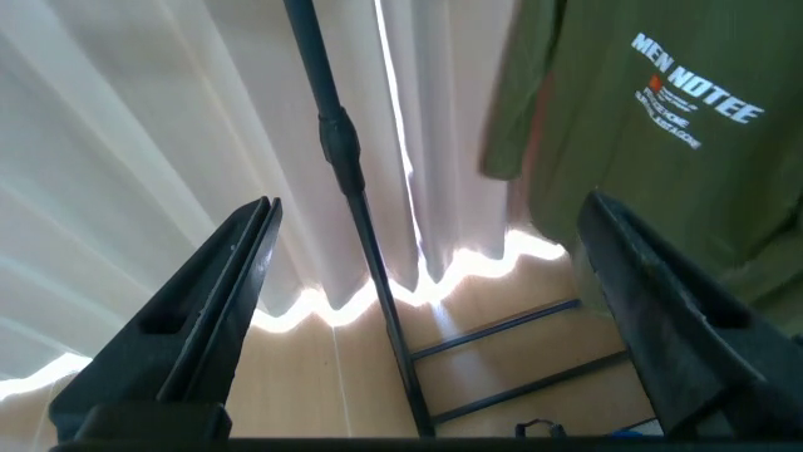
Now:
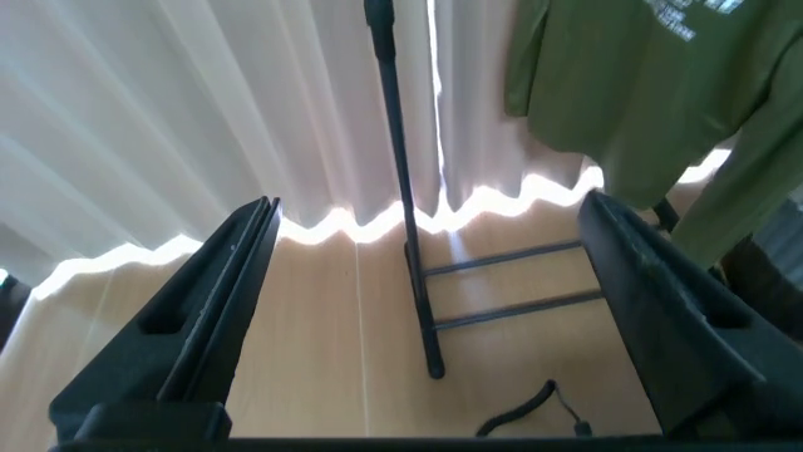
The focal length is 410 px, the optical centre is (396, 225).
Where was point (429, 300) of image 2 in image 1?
[421, 387]
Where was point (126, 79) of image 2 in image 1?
[42, 197]
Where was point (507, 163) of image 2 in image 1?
[488, 227]
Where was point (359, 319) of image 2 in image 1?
[345, 418]
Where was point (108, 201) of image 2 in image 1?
[40, 317]
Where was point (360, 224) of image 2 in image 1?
[335, 306]
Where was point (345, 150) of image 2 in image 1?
[311, 238]
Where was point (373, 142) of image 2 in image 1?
[341, 225]
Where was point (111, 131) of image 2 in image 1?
[31, 249]
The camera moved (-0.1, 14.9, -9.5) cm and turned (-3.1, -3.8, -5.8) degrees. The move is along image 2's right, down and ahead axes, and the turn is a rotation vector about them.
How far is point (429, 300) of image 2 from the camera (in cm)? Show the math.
Match in image 1: (421, 387)
Lens distortion: small
Corrected for the turn = (421, 387) rotated by (3.1, 3.8, 5.8) degrees = (432, 366)
Disparity in y = 366 - 300 = 66 px
Pixels from centre = 366 - 225 = 141 px
Depth = (focal length · move down - pixels from centre · move ahead) / disparity = (410 · 14.9 - 141 · (-9.5)) / 66 = (6109 - (-1339.5)) / 66 = 7448.5 / 66 = 112.9 cm
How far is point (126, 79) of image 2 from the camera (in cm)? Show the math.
Match in image 1: (42, 197)
Lens distortion: small
Corrected for the turn = (42, 197) rotated by (3.1, 3.8, 5.8) degrees = (90, 144)
Disparity in y = 144 - 79 = 65 px
Pixels from centre = 144 - 225 = -81 px
Depth = (focal length · move down - pixels from centre · move ahead) / disparity = (410 · 14.9 - (-81) · (-9.5)) / 65 = (6109 - 769.5) / 65 = 5339.5 / 65 = 82.1 cm
